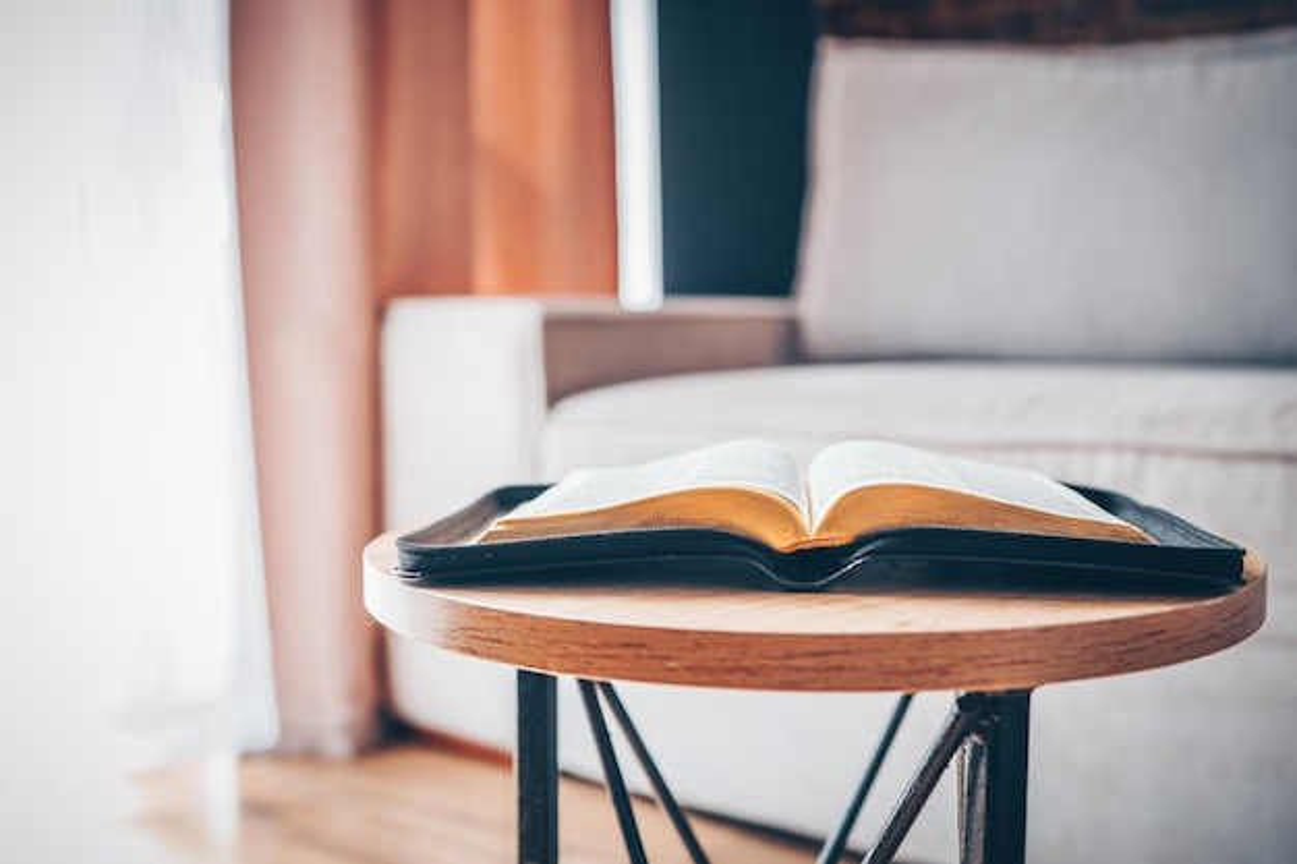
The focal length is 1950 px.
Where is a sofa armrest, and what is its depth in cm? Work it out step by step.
Location: (529, 367)
Edges: (384, 425), (786, 301)
Apparent span = √((786 - 384)² + (425 - 301)²) = 421 px
Physical span ≈ 37.1 cm
Depth = focal length · physical span / apparent span = 1950 · 37.1 / 421 = 171.8 cm
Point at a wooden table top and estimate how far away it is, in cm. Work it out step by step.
Location: (819, 632)
Edges: (371, 614), (1248, 632)
Apparent span = √((1248 - 371)² + (632 - 614)²) = 877 px
Physical span ≈ 37.6 cm
Depth = focal length · physical span / apparent span = 1950 · 37.6 / 877 = 83.6 cm
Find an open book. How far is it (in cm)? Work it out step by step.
Location: (813, 521)
Edges: (409, 533), (1242, 552)
Apparent span = √((1242 - 409)² + (552 - 533)²) = 833 px
Physical span ≈ 38.6 cm
Depth = focal length · physical span / apparent span = 1950 · 38.6 / 833 = 90.4 cm
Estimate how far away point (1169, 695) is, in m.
1.302
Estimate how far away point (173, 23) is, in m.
1.618
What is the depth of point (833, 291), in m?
1.957
